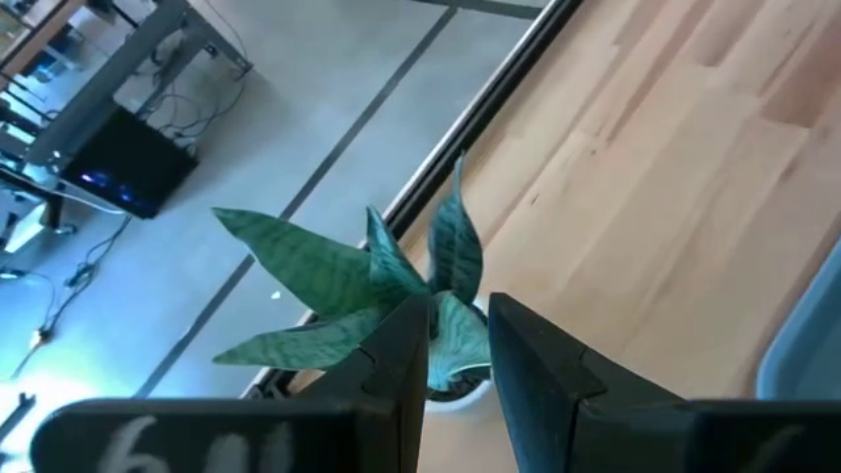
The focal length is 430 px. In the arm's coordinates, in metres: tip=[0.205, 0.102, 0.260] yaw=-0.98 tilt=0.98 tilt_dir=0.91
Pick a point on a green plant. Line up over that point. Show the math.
Green plant: at (351, 281)
Where the gripper would land: (592, 442)
Offset right in the image ≈ -0.109 m
Offset up in the image ≈ 0.079 m
Image right, in the arm's axes = (cos(yaw), sin(yaw)) = (cos(-0.98), sin(-0.98)) = (0.557, -0.830)
Image up, in the arm's axes = (-sin(yaw), cos(yaw)) = (0.830, 0.557)
Move = offset right × image right + offset up × image up = -0.109 × (0.557, -0.830) + 0.079 × (0.830, 0.557) = (0.005, 0.134) m
New position = tip + move = (0.205, 0.102) + (0.005, 0.134) = (0.210, 0.236) m
Length of the move = √(0.005² + 0.134²) = 0.134 m
Lined up before the move (within 0.02 m)? 0.134 ≥ 0.02, so no
